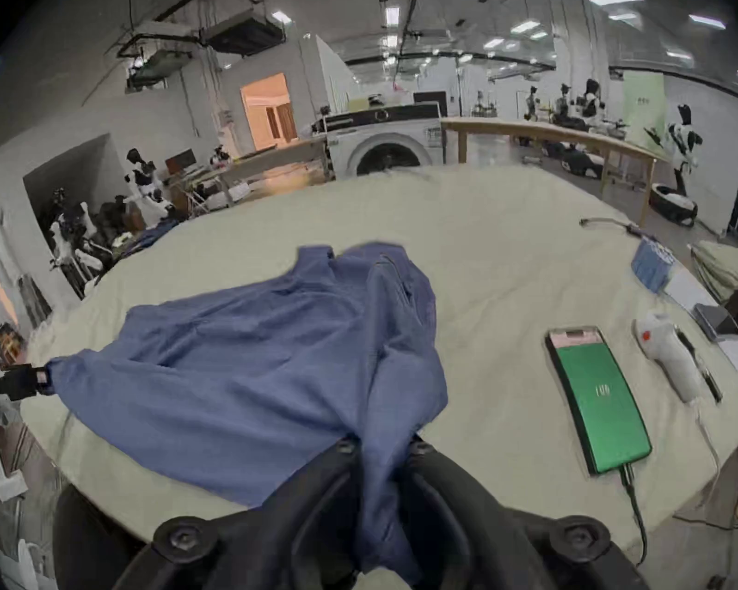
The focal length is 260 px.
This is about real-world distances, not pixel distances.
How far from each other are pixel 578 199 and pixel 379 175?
2.229ft

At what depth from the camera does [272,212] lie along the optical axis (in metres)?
0.79

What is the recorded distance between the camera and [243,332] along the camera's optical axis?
297 mm

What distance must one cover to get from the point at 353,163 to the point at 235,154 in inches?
225.63

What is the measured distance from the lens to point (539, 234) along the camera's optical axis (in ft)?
1.40

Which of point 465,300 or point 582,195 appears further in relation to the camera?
point 582,195

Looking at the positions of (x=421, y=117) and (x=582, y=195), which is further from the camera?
(x=421, y=117)

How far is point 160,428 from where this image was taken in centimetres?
19.4

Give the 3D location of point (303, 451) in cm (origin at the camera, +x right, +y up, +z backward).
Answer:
(-4.4, -10.0, -14.7)

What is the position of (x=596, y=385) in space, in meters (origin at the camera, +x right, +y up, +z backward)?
(0.222, -0.083, -0.181)

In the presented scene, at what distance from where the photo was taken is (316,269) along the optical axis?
359mm

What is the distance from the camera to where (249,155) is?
1461 millimetres

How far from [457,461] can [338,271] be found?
266 millimetres

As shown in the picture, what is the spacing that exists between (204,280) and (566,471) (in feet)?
2.13

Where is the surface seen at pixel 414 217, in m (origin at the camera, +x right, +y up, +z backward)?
(0.095, 0.164, -0.537)

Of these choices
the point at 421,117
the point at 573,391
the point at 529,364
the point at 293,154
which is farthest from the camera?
the point at 293,154

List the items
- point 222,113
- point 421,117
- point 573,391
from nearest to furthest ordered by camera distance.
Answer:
point 573,391, point 421,117, point 222,113

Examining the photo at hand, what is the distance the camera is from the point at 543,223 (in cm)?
46.1

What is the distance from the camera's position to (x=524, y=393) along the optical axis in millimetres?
205

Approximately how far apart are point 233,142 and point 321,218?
6509mm

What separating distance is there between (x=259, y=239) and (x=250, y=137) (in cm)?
654.4

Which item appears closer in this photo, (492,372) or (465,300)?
(492,372)

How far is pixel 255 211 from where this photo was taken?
859 millimetres
